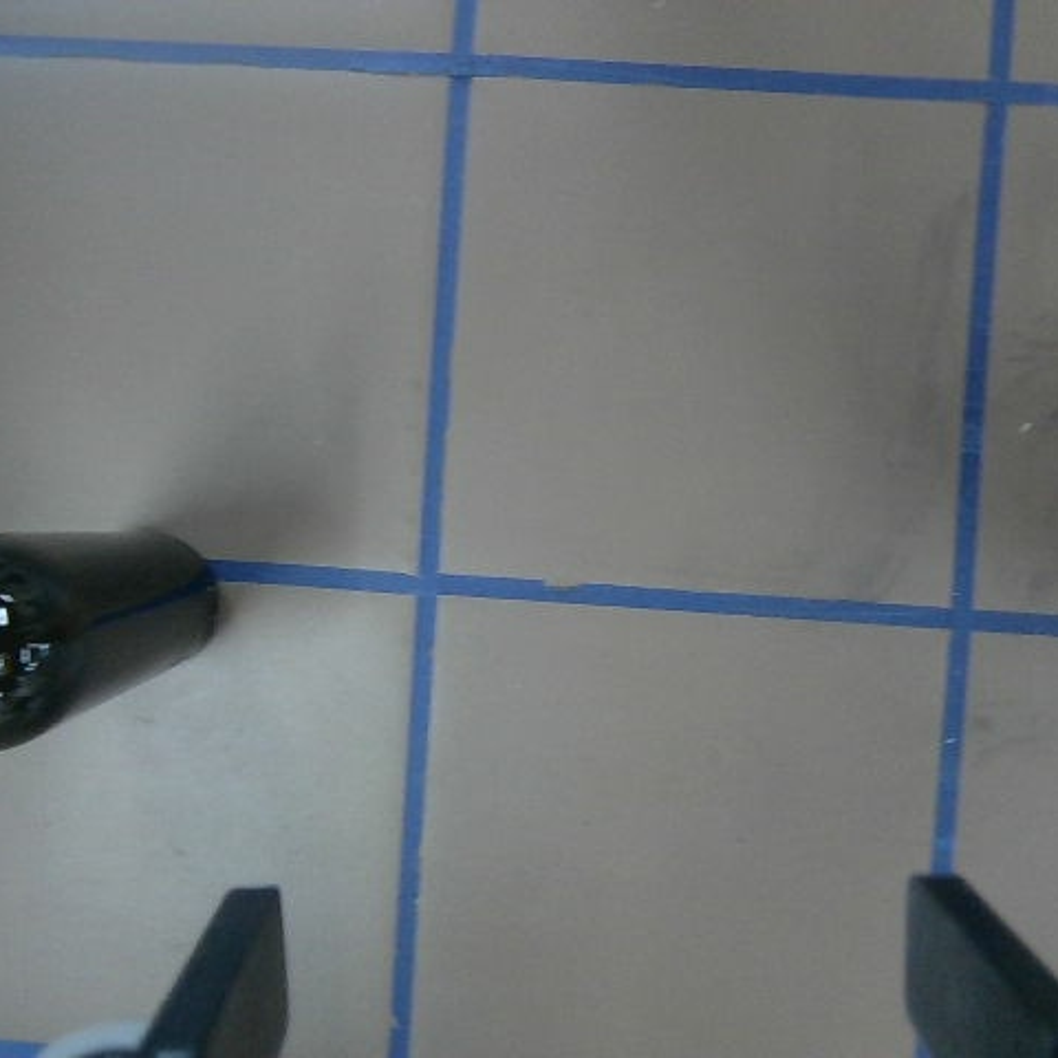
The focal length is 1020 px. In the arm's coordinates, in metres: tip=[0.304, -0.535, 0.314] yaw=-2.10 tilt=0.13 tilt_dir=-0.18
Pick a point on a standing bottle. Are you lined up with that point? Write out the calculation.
Standing bottle: pixel (23, 638)
Spot straight below the gripper: (572, 675)
Error right in the picture: about -0.173 m
Error up in the picture: about 0.032 m
Picture right, in the arm's axes = (cos(yaw), sin(yaw)) = (cos(-2.10), sin(-2.10)) = (-0.505, -0.863)
Picture up, in the arm's axes = (-sin(yaw), cos(yaw)) = (0.863, -0.505)
Move = error right * picture right + error up * picture up = -0.173 * (-0.505, -0.863) + 0.032 * (0.863, -0.505) = (0.115, 0.133) m
Target = tip + move = (0.304, -0.535) + (0.115, 0.133) = (0.419, -0.402) m
Distance to move = sqrt(0.115^2 + 0.133^2) = 0.176 m
Lined up (within 0.02 m)? 0.176 >= 0.02, so no
